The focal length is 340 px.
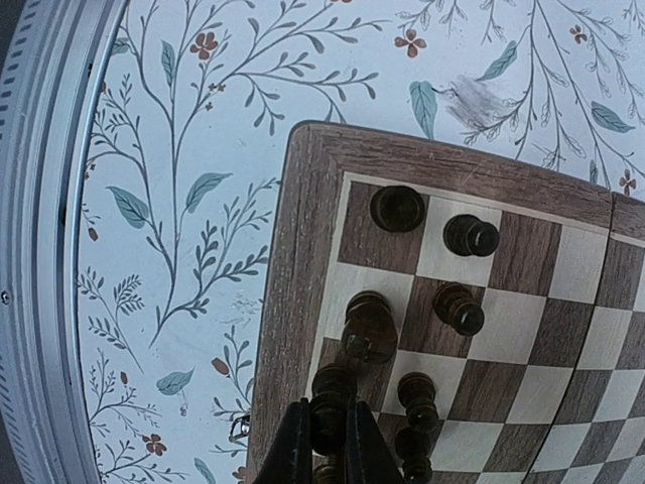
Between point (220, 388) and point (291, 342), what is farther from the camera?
point (220, 388)

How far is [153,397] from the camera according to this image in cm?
17.1

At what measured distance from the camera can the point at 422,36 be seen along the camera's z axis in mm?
142

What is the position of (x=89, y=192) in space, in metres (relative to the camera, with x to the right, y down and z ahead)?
(-0.135, -0.027, 0.164)

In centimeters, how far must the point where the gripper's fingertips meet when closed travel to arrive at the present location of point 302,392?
4.5

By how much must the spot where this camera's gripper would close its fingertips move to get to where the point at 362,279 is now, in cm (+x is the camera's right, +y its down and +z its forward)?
(1.3, -3.7, 3.5)

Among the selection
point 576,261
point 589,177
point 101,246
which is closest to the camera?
point 576,261

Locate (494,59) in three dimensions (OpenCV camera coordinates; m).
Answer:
(0.084, -0.088, 0.139)

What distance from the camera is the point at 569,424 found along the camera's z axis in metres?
0.123

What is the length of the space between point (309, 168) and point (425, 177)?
4.4 cm

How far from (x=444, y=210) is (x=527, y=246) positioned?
0.038 meters

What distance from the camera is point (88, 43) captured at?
0.158 meters

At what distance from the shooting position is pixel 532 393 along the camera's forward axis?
12.4 cm

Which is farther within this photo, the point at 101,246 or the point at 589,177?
the point at 101,246

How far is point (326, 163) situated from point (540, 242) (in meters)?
0.091

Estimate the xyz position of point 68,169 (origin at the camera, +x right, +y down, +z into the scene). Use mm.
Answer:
(-156, -42, 166)

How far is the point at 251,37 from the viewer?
149mm

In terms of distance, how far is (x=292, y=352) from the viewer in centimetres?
13.4

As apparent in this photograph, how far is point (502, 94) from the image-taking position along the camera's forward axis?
14.0 cm

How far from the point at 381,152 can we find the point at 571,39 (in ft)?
0.455

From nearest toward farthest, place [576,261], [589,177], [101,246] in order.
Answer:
[576,261] < [589,177] < [101,246]

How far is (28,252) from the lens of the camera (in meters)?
0.173

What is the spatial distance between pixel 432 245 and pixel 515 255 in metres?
0.035

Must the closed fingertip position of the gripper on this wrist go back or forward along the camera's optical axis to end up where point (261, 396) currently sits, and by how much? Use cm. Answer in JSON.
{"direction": "forward", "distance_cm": 4.4}

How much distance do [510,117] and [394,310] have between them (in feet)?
0.348

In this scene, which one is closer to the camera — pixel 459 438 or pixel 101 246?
pixel 459 438

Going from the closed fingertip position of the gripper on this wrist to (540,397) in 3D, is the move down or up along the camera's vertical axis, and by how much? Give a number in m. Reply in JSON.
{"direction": "down", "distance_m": 0.020}
